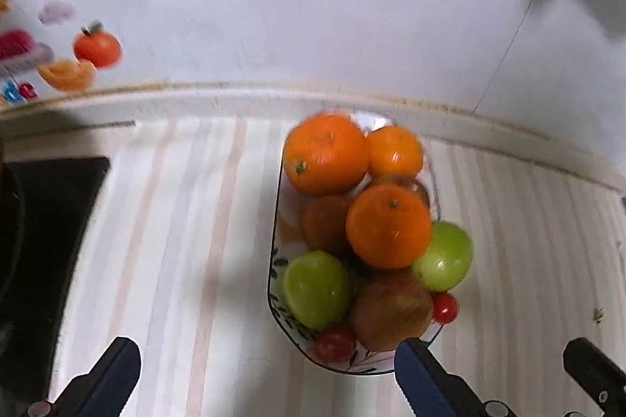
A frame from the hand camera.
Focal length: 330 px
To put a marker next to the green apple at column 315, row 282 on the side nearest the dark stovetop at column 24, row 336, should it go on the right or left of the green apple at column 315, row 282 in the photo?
Left
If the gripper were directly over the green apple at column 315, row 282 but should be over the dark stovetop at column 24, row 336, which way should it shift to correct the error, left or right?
Left
